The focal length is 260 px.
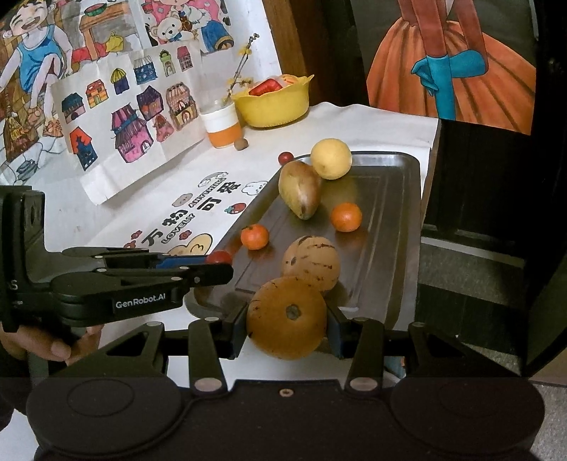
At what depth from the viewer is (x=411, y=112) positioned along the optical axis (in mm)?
743

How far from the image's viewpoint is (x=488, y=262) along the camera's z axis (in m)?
0.864

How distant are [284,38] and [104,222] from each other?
2.102 ft

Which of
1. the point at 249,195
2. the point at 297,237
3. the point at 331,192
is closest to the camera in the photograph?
the point at 297,237

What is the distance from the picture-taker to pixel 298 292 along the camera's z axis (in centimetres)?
12.3

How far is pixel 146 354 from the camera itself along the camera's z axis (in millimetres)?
64

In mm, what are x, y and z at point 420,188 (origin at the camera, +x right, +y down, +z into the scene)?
(151, -63, 268)

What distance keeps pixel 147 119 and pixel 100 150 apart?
0.116 m

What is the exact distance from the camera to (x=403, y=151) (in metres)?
0.364

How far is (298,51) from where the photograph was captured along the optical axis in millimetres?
581

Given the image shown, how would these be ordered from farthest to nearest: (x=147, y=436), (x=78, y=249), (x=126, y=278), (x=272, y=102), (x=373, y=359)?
(x=272, y=102) → (x=78, y=249) → (x=126, y=278) → (x=373, y=359) → (x=147, y=436)

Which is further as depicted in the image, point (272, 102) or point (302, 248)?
point (272, 102)

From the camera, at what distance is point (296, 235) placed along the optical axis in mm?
286

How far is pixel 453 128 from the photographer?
2.269ft

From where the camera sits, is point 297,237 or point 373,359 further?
point 297,237

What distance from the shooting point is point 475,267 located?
0.870m

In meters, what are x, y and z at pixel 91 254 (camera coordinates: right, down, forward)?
(-0.165, 0.008, 0.181)

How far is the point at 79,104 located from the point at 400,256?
21.36 inches

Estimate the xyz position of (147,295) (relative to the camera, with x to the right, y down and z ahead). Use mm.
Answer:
(-81, 30, 139)

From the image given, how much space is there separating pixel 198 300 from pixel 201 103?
50.6 centimetres

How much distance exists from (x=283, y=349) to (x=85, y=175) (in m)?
0.478

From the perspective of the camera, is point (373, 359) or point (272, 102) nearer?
point (373, 359)

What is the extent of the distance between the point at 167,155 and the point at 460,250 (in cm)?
110.6
